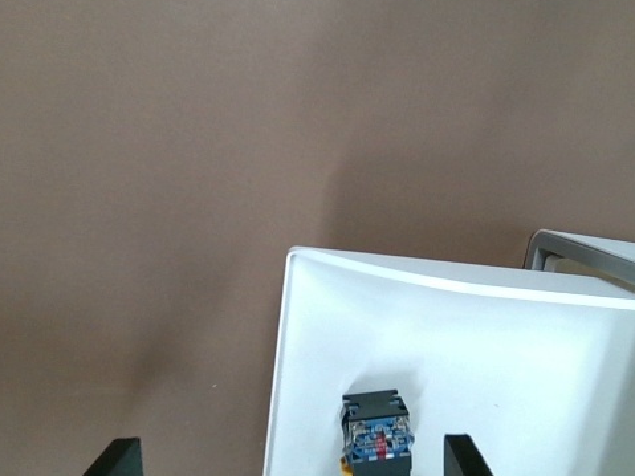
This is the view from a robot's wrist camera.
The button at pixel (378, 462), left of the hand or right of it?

right

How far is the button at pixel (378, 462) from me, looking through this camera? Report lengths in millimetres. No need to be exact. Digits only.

272

